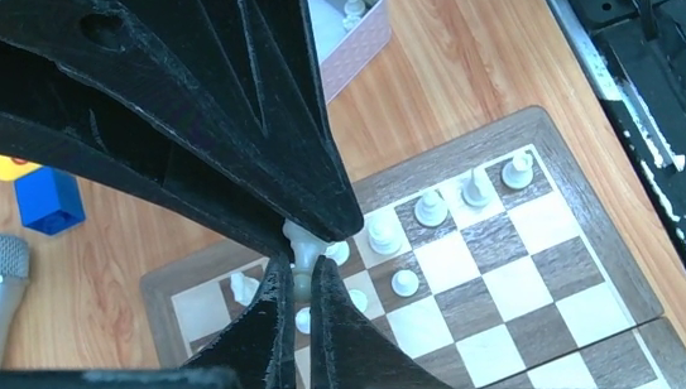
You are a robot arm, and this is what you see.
**Question:** For this photo, is the spot at pixel (x=128, y=23) or the spot at pixel (x=454, y=159) closer to the camera?
**Answer:** The spot at pixel (x=128, y=23)

**Question:** In this picture, how far from the camera is the spot at pixel (x=380, y=22)?
**Answer:** 38.4 cm

**Question:** dist the spot at pixel (x=380, y=22) to the spot at pixel (x=580, y=37)?
**Answer:** 14.0 cm

**Question:** Compute the depth of the spot at pixel (x=580, y=37) in camera coordinates.
**Answer:** 39.3 cm

**Question:** Find the distance between the spot at pixel (x=394, y=35) and the spot at pixel (x=128, y=23).
**Answer:** 33.7 cm

**Question:** Give me the range from the camera to the spot at pixel (x=394, y=35).
**Answer:** 41.3 cm

**Question:** I need to know: is the spot at pixel (x=205, y=149) nearer the camera than the spot at pixel (x=58, y=196) is? Write 1 for yes and 0 for no.
**Answer:** 1

**Question:** how far away is the spot at pixel (x=205, y=149) from the spot at pixel (x=454, y=159)
**Answer:** 25.4 cm

